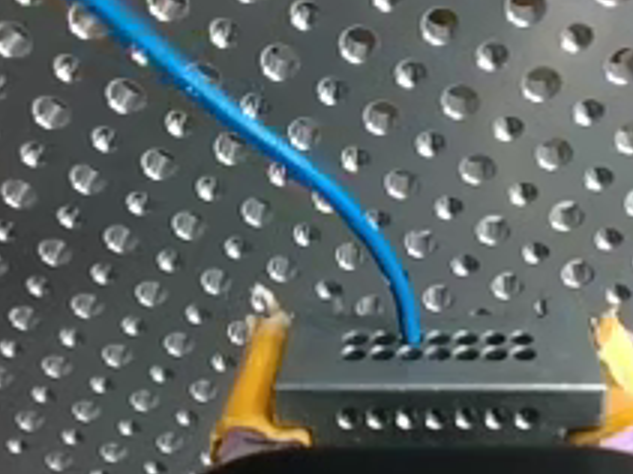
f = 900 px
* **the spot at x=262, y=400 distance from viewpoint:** 0.119 meters
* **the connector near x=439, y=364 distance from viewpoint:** 0.113 meters
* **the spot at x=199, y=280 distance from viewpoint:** 0.264 meters
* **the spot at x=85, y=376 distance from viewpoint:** 0.293 meters
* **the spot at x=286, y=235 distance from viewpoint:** 0.251 meters
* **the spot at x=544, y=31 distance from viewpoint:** 0.207 meters
